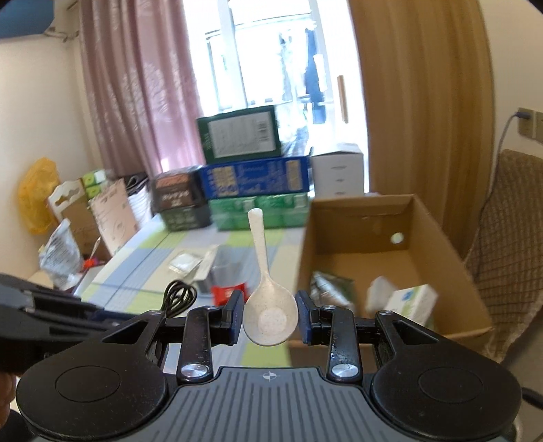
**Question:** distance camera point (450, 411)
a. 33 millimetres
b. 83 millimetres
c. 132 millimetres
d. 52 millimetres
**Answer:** a

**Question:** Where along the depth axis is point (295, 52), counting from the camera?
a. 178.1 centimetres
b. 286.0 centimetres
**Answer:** a

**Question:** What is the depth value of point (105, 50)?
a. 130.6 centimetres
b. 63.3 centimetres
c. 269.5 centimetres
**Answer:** a

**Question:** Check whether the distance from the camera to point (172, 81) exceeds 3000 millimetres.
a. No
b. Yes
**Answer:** a

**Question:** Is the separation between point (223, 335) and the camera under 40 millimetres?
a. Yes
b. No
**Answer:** b

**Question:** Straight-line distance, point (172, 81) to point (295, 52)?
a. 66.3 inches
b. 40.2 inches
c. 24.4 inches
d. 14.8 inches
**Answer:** b

